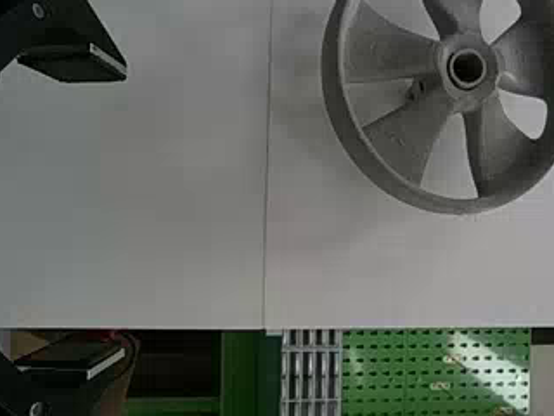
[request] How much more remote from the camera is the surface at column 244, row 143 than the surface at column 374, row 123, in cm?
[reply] 9.6
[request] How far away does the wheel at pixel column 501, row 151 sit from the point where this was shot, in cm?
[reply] 39.6
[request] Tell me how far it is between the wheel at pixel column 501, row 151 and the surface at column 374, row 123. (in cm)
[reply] 15.3
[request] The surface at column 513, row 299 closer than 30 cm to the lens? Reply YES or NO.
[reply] NO
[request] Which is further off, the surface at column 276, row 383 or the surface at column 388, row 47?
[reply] surface at column 276, row 383
